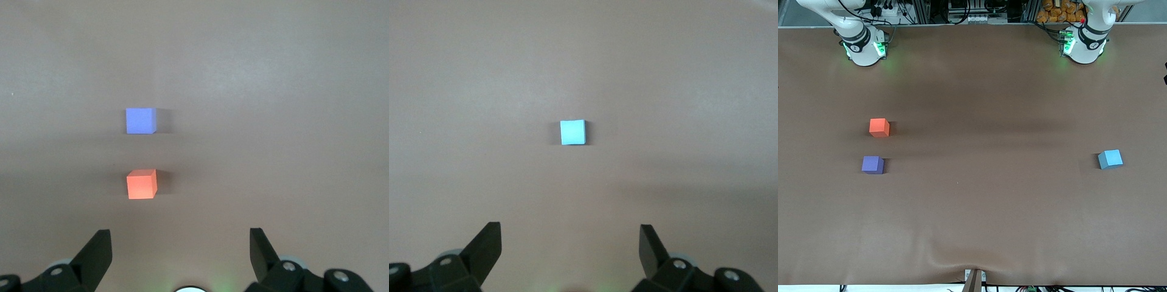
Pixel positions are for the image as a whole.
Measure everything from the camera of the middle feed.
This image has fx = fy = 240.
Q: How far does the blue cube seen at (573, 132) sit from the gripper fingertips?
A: 44.4 centimetres
